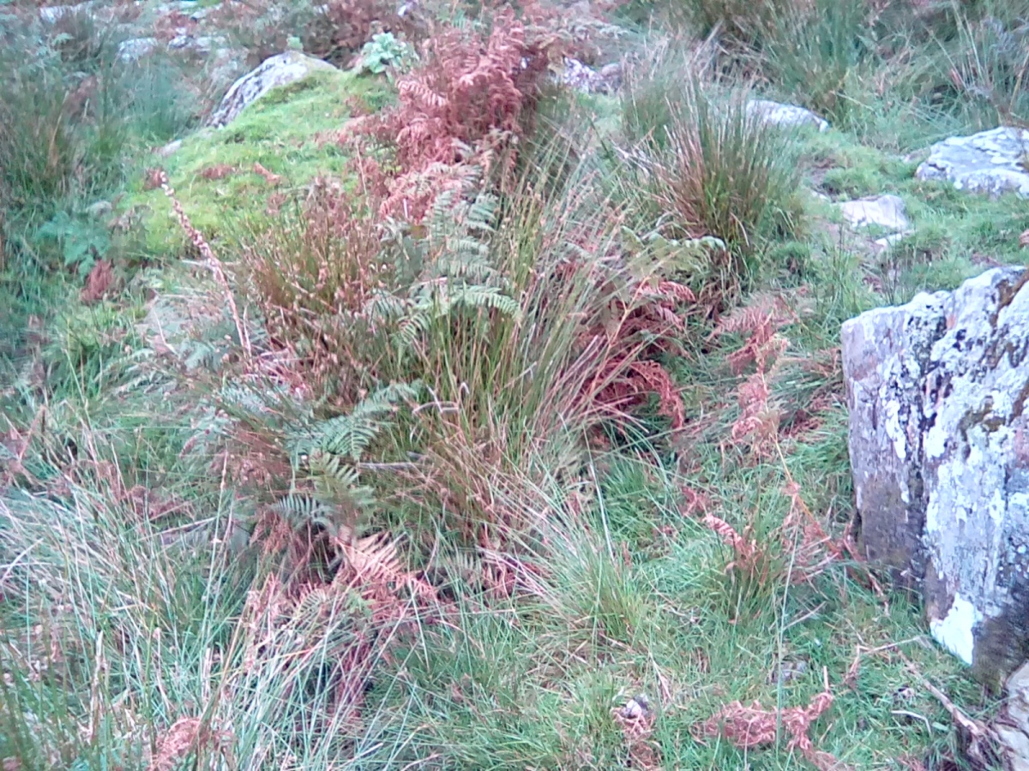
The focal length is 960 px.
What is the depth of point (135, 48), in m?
7.590
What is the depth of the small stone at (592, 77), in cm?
596.9
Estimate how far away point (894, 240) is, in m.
4.043
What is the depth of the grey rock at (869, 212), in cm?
431.2
